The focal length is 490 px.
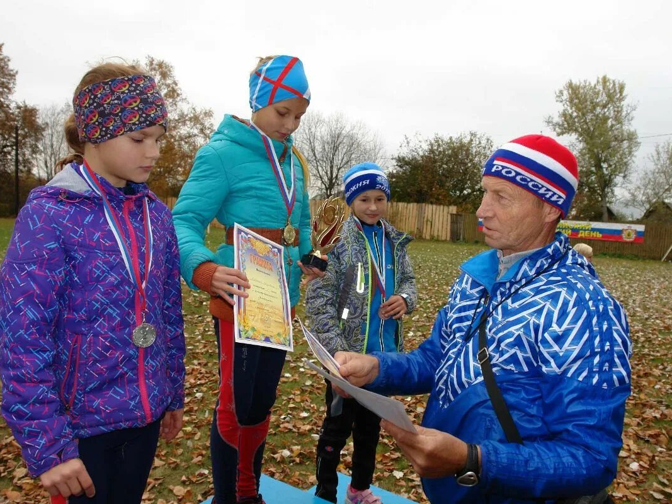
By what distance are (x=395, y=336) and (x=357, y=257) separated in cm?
66

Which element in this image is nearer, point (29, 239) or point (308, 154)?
point (29, 239)

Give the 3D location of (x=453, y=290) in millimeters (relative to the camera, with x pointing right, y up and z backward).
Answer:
(550, -178, -2271)

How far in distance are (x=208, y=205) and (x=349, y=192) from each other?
125 centimetres

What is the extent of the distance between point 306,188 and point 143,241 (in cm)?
121

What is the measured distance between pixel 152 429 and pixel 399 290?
189cm

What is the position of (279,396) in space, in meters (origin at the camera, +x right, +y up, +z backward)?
(-0.70, -1.80, -6.10)

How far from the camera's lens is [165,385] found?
89.0 inches

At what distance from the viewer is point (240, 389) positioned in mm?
2656

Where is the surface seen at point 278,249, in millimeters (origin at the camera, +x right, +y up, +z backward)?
(-311, 12, -2646)

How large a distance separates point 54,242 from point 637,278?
20493 mm

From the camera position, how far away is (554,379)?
5.32 ft

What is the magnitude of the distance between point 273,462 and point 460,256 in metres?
19.5

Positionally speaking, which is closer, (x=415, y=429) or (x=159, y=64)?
(x=415, y=429)

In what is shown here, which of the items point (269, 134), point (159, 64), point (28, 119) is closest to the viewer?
point (269, 134)

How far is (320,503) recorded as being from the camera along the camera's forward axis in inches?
128

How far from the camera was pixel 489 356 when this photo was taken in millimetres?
1758

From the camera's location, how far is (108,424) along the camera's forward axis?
1.99 m

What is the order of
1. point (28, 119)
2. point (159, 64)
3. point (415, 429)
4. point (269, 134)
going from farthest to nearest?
1. point (28, 119)
2. point (159, 64)
3. point (269, 134)
4. point (415, 429)

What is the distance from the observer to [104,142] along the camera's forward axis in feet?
6.84

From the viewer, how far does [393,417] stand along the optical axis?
4.88 feet

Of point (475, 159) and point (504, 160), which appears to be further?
point (475, 159)

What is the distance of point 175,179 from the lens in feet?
109
